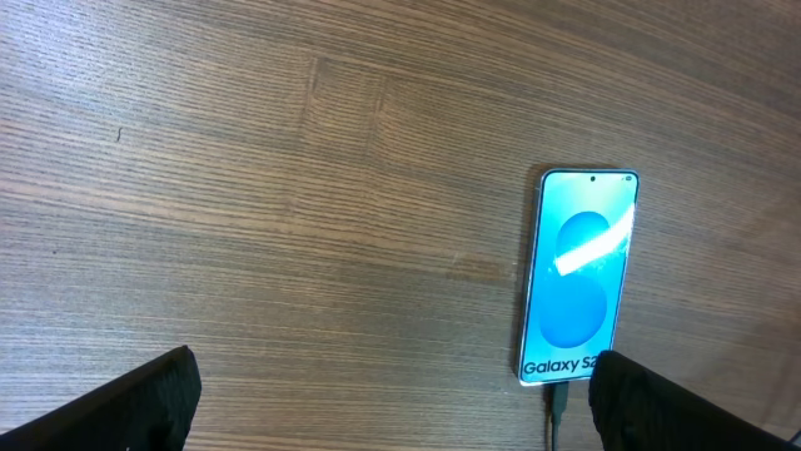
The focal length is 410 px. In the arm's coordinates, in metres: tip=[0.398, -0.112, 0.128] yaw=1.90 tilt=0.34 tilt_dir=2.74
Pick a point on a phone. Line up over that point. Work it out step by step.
Phone: pixel (578, 278)
Where the gripper would land: (341, 236)
Error right in the picture ≈ 0.152 m
Error up in the picture ≈ -0.034 m
Picture right, in the arm's axes = (cos(yaw), sin(yaw)) = (cos(1.90), sin(1.90)) = (-0.323, 0.946)
Picture up, in the arm's axes = (-sin(yaw), cos(yaw)) = (-0.946, -0.323)
Move = error right * picture right + error up * picture up = 0.152 * (-0.323, 0.946) + (-0.034) * (-0.946, -0.323) = (-0.017, 0.155) m
Target = tip + move = (0.398, -0.112) + (-0.017, 0.155) = (0.381, 0.043) m
Length of the move = sqrt((-0.017)^2 + 0.155^2) = 0.156 m
Already lined up (within 0.02 m)? 0.156 >= 0.02, so no
